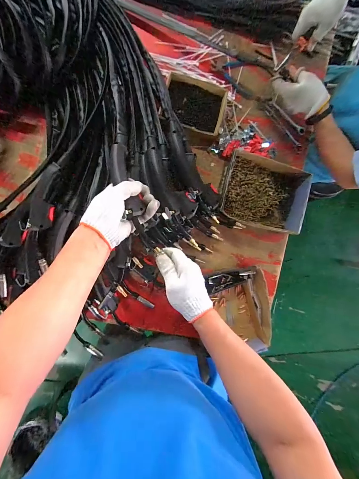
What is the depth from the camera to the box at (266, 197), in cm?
65.6
